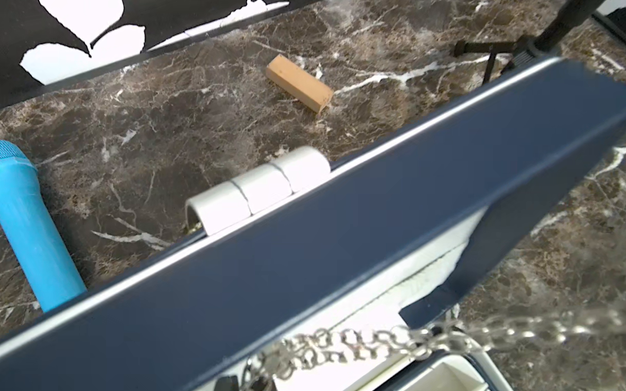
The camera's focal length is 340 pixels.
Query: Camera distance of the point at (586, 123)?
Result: About 0.108 metres.
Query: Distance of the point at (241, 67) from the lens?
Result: About 0.381 metres.
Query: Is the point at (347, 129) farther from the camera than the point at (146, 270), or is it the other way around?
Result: The point at (347, 129).
